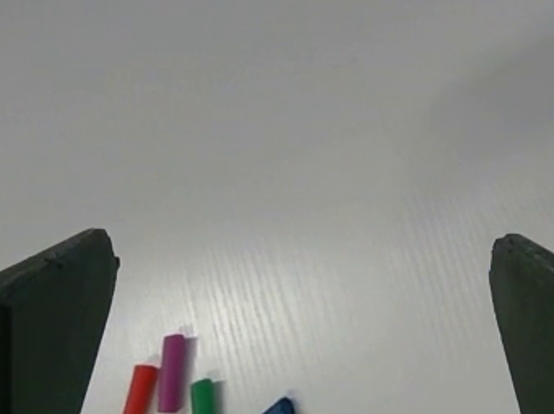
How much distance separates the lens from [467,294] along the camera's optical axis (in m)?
0.31

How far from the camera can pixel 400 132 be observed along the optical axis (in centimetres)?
34.6

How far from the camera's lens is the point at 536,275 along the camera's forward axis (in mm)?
113

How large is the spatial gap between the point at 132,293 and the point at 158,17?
19.4 centimetres

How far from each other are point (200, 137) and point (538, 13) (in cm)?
21.2

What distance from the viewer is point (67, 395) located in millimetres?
130

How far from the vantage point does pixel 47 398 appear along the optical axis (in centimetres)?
12.1

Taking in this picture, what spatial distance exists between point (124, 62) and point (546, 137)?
0.951ft

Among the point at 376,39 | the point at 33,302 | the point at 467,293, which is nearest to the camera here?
the point at 33,302

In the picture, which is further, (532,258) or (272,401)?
(272,401)

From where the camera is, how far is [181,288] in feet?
1.25

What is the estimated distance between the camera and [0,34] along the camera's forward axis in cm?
52.3

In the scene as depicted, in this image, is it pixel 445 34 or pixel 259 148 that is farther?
pixel 259 148

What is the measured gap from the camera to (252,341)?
353 millimetres

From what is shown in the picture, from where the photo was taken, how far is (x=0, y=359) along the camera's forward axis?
104 mm

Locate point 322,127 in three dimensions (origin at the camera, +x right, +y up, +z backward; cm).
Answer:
(2.7, 4.6, -36.8)

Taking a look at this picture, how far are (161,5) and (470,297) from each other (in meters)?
0.29

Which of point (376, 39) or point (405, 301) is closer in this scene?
point (405, 301)

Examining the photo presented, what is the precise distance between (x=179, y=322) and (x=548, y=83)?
24.1cm

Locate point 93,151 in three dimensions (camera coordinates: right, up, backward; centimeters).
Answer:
(-12.4, 3.8, -44.3)

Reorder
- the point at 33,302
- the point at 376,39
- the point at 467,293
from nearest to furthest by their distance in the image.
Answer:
the point at 33,302, the point at 467,293, the point at 376,39

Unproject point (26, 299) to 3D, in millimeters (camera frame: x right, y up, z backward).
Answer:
(-42, -16, -112)

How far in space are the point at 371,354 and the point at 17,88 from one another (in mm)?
342
